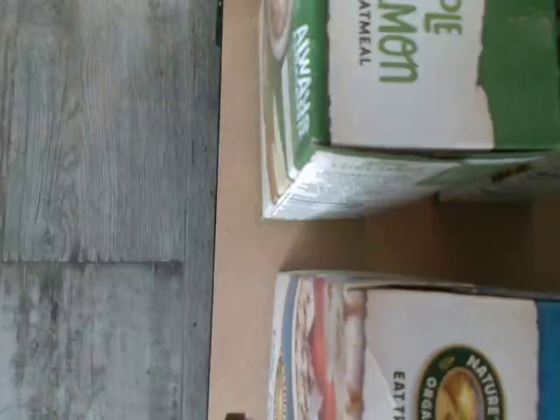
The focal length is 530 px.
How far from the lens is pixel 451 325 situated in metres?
0.12

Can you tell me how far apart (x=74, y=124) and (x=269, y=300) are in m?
0.21

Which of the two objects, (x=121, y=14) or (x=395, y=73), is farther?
(x=121, y=14)

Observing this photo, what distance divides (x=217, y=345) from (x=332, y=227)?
3.97 inches

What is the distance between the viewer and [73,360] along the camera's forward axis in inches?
15.21

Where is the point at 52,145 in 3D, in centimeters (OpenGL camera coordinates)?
(-17.7, 5.6, -40.2)

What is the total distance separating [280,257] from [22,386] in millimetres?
217

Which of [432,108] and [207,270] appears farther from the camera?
[207,270]

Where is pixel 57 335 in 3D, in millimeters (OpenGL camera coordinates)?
(-168, -84, -387)

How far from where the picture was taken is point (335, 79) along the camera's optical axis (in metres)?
0.13

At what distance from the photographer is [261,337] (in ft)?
1.06

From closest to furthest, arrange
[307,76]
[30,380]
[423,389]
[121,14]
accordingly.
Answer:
[423,389] < [307,76] < [30,380] < [121,14]

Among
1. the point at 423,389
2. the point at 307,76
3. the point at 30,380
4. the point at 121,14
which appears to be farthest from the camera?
the point at 121,14

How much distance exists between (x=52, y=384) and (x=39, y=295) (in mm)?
65

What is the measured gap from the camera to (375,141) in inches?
5.03

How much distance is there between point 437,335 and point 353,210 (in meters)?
0.16

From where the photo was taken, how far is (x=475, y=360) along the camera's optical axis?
11.5cm

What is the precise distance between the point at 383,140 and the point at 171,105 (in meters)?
0.31

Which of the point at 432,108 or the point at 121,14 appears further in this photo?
the point at 121,14

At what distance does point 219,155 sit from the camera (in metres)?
0.33

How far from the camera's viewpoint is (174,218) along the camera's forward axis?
40.2 cm

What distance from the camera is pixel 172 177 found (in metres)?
0.41

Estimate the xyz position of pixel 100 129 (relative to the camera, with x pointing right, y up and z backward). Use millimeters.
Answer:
(-143, 68, -406)
